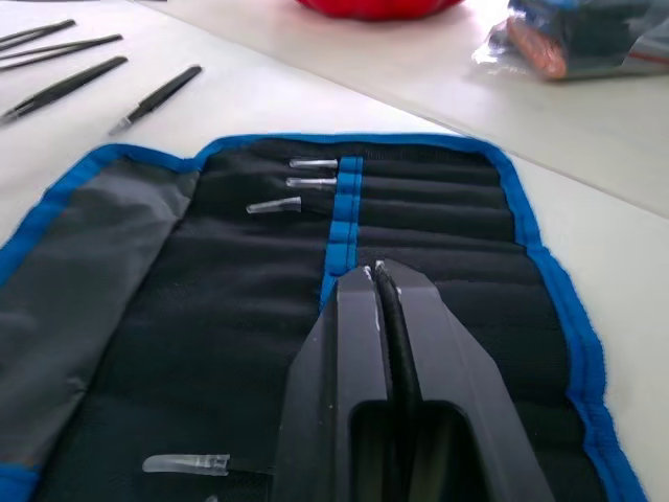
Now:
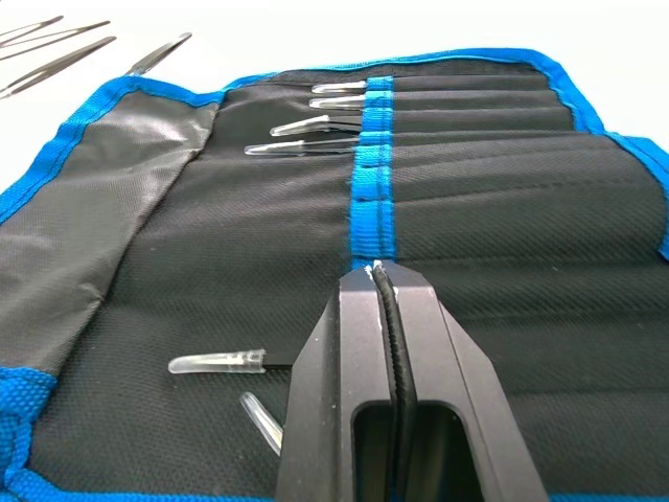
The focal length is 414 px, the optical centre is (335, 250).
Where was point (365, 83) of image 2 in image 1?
[338, 162]
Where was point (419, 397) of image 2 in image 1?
on the gripper
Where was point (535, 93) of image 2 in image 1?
[486, 190]
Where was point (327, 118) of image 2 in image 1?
[301, 200]
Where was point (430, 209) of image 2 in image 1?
hidden
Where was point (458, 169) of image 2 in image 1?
hidden
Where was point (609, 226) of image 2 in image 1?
[523, 348]
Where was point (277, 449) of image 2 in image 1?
out of view
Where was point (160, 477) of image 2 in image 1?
out of view
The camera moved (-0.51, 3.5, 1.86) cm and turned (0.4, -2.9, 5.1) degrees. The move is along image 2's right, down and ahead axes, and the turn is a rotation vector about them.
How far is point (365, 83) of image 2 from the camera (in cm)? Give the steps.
Same point in image 1: (338, 162)
Lens distortion: small
Without the rotation = (338, 162) rotated by (-0.4, 2.9, -5.1) degrees = (351, 164)
Shift in y = 164 - 83 = 81 px
Pixels from centre = 164 - 250 = -86 px
Depth = (focal length * move down - pixels from centre * move ahead) / shift = (414 * 3.5 - (-86) * 1.86) / 81 = (1449 - (-159.96)) / 81 = 1608.96 / 81 = 19.9 cm
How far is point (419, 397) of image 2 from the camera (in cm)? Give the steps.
Same point in image 1: it moves with the camera, so can't triangulate
Estimated depth ~ 5.8 cm
